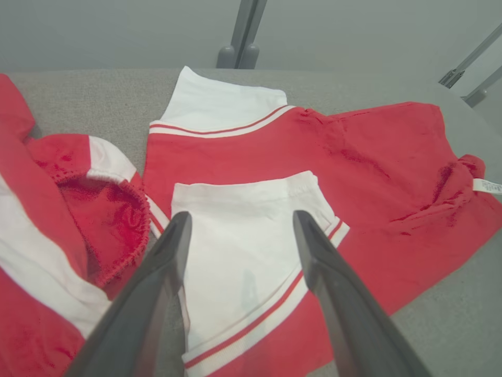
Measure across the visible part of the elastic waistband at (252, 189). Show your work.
True size: about 12.4 cm
Opposite edges: (172, 197), (317, 183)
Size in pixels = sqrt((317 - 172)^2 + (197 - 183)^2) = 146 px
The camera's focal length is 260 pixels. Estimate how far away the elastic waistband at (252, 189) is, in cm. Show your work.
Distance = focal length * true size / size in pixels = 260 * 12.4 / 146 = 22.1 cm
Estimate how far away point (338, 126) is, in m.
0.28
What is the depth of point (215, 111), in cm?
28.1
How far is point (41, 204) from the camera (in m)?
0.13
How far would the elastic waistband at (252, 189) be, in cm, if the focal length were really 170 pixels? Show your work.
Distance = focal length * true size / size in pixels = 170 * 12.4 / 146 = 14.4 cm
